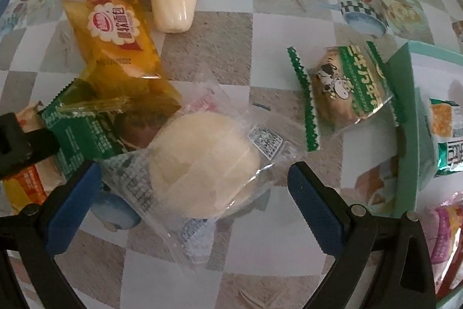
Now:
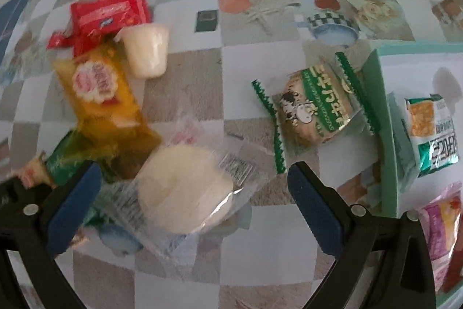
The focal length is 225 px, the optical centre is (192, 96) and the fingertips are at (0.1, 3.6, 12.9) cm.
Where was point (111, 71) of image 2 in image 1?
[132, 16]
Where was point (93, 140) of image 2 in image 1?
[100, 90]
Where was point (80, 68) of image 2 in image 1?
[98, 8]
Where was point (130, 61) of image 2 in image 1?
[155, 10]
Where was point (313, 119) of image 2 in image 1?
[350, 97]
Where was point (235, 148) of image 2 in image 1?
[262, 119]
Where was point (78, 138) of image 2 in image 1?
[83, 88]
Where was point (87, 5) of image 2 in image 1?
out of view
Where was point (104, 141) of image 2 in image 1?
[114, 92]
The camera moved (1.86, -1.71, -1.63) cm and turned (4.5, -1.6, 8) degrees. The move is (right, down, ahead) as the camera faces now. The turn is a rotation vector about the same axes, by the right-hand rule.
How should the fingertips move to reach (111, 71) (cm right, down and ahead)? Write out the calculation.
In image 1: (132, 16)
Lens distortion: too large to triangulate
Estimated depth ≈ 15.8 cm
Right of the camera ≈ -6.0 cm
Down from the camera ≈ -1.9 cm
Offset = (right, down, depth) - fingertips = (-6.0, -1.9, 15.8) - (0.1, 3.6, 12.9) = (-6.1, -5.5, 2.9) cm
If I closed now, would that point be between the fingertips? no
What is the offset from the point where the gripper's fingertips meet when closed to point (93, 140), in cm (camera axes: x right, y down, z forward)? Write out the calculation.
In image 1: (100, 90)
Lens distortion: too large to triangulate
Estimated depth ≈ 14.6 cm
Right of the camera ≈ -7.0 cm
Down from the camera ≈ 3.1 cm
Offset = (right, down, depth) - fingertips = (-7.0, 3.1, 14.6) - (0.1, 3.6, 12.9) = (-7.1, -0.5, 1.7) cm
If I closed now, would that point be between the fingertips? no
